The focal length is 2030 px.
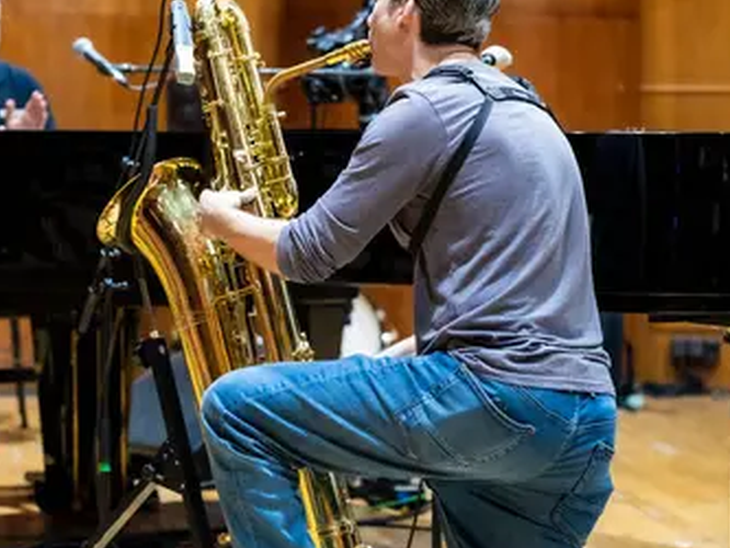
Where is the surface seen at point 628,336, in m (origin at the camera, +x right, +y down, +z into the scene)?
(1.14, 0.27, 8.88)

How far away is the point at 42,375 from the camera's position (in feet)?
19.3

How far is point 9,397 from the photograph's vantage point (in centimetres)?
852

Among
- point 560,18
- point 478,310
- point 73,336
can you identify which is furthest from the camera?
point 560,18

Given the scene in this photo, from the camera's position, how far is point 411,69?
3822 mm

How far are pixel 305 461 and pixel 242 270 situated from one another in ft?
1.75

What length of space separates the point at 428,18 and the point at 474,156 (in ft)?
0.94

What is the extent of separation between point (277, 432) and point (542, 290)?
0.54m

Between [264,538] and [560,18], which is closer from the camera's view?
[264,538]

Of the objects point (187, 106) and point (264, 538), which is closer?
point (264, 538)

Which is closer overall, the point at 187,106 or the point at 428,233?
the point at 428,233

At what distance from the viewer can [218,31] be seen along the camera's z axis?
4.12 meters

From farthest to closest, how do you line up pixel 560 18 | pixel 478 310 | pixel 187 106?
1. pixel 560 18
2. pixel 187 106
3. pixel 478 310

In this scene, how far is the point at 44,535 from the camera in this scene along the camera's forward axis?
5.67 metres

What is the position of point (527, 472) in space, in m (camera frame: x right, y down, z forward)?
(0.30, 0.36, 3.72)

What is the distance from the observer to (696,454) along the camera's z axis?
7.32 meters

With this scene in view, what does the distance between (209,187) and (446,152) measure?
34.4 inches

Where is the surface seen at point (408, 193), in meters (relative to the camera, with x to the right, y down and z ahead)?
(0.08, -0.14, 3.68)

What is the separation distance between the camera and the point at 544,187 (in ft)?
12.2

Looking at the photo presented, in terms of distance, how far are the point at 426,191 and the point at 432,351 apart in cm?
29

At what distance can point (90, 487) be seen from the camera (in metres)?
5.82

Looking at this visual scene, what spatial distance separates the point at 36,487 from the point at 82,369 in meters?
0.59

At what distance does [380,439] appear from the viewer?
3.67m
